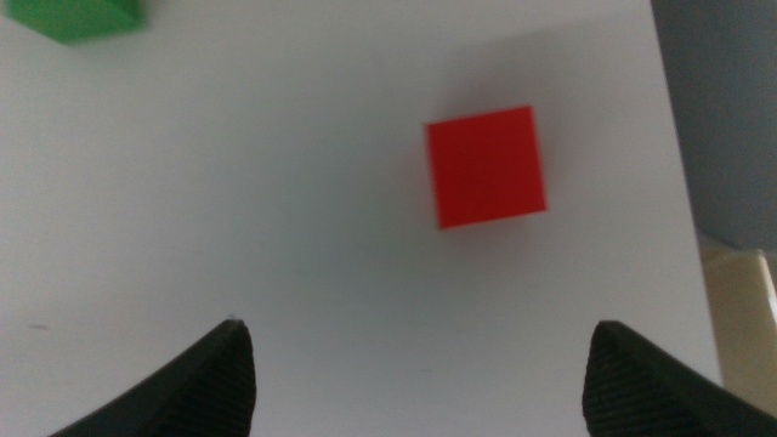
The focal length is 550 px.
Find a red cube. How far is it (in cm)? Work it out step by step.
Pixel: (486, 166)
Endpoints: (432, 176), (539, 158)
Apparent size = sqrt((539 - 432)^2 + (176 - 158)^2) = 109 px
True size ≈ 4.7 cm
Distance = focal length * true size / apparent size = 550 * 4.7 / 109 = 23.7 cm
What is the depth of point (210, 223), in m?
0.305
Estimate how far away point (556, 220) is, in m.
0.289
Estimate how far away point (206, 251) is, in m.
0.305
